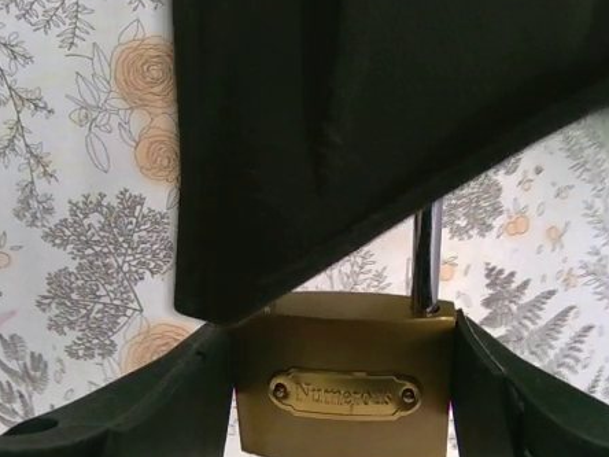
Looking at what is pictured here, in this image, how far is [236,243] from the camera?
0.09 meters

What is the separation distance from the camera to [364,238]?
82mm

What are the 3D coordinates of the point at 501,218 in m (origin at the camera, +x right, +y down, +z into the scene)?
(0.121, -0.006, 0.324)

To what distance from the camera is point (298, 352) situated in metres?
0.13

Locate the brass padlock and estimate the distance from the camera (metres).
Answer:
(342, 394), 0.129 metres

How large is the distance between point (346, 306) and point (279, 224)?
0.05m

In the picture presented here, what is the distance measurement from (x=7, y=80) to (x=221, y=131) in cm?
23.6

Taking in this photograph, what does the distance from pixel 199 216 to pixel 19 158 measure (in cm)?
22.0

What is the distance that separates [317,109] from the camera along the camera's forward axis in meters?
0.08

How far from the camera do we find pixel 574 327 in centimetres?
33.1

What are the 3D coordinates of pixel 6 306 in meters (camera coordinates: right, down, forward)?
(-0.141, 0.037, 0.264)

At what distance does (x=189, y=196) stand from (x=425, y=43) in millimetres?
42

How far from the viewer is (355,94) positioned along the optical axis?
74mm

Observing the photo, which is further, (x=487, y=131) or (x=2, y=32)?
(x=2, y=32)

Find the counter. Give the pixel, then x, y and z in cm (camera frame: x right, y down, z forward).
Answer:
[32, 129], at (-13.0, -4.7, 27.2)

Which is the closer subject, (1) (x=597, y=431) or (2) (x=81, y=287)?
(1) (x=597, y=431)

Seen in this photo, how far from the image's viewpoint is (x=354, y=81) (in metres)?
0.07

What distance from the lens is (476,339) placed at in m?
0.12

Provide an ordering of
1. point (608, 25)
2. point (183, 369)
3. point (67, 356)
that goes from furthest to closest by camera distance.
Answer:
point (67, 356) → point (183, 369) → point (608, 25)
